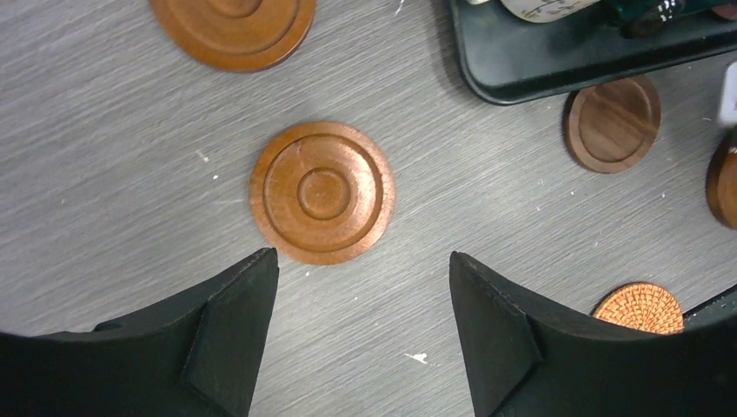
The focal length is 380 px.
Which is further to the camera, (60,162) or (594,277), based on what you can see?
(594,277)

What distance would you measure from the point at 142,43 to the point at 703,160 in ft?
1.572

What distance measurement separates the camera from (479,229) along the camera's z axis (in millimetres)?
320

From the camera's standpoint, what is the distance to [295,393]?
320mm

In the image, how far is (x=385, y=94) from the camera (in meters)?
0.286

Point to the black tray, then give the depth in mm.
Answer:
[556,74], 303 mm

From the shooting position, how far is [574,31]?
300 mm

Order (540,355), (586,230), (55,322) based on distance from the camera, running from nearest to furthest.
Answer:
(540,355) → (55,322) → (586,230)

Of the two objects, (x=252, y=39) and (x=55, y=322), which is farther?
(x=55, y=322)

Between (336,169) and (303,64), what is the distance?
8.0 centimetres

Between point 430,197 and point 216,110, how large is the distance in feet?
0.576

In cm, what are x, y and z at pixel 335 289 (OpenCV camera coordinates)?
(-2.7, 6.5, 30.9)

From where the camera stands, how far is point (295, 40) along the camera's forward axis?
0.852ft

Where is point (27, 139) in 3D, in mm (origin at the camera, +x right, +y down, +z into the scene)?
(-231, -49, 252)

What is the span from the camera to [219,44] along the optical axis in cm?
25.3

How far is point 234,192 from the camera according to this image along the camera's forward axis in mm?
281

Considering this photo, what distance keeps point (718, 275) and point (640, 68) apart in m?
0.239

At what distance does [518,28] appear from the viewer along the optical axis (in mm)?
293
